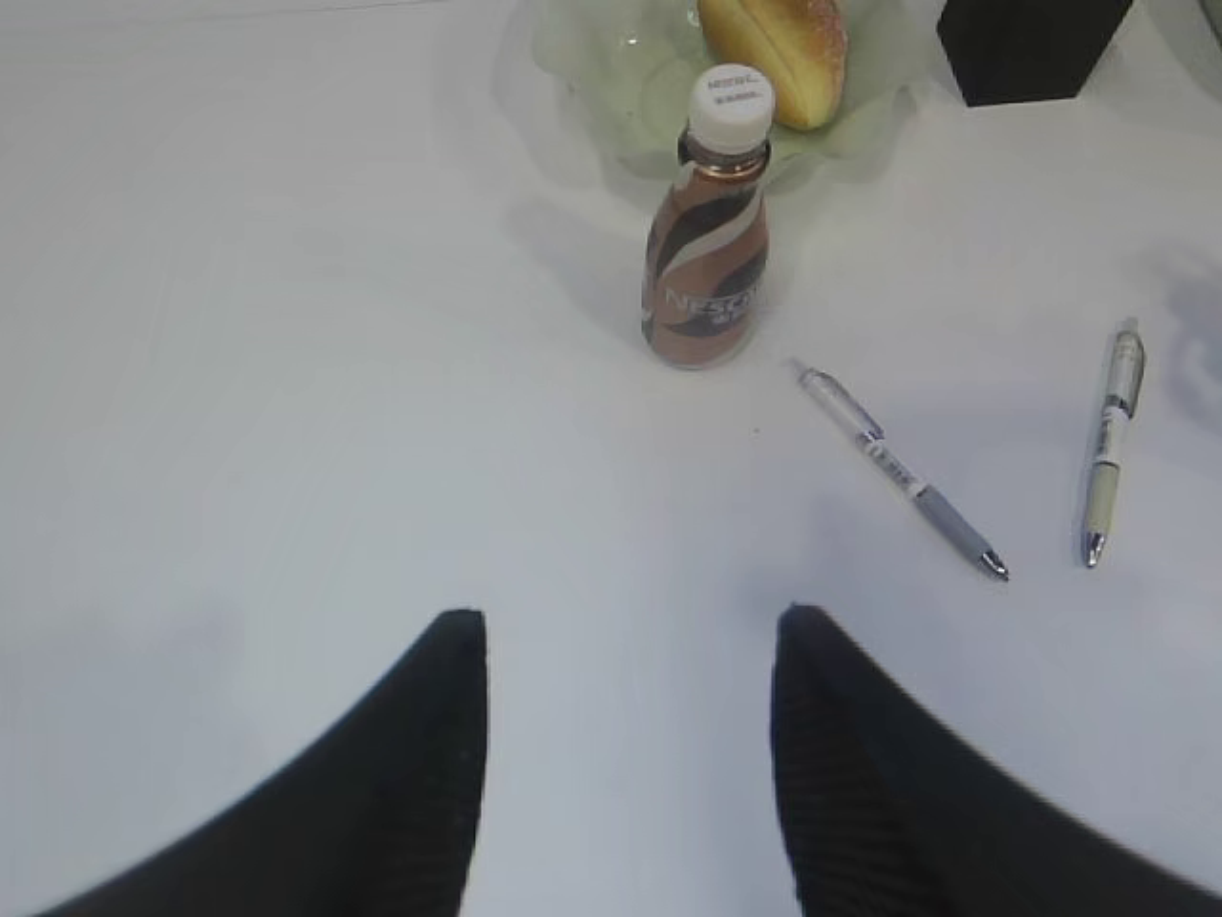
Operator: Is the measured width of the coffee bottle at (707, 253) below 3 centimeters? Reply YES or NO.
Robot: NO.
Operator: Which direction, right or left, gets the black pen holder at (1012, 48) over to the coffee bottle?
Robot: Left.
Operator: Which way along the image's horizontal axis does the bread need to go to meet the black pen holder at (1012, 48)? Reply with left or right.
Robot: Right.
Operator: Down or up in the picture: which way must the bread go to end up at the coffee bottle?
Robot: Down.
Operator: Measured from the black pen holder at (1012, 48), is the coffee bottle up or down in the camera frame?
Robot: Down.
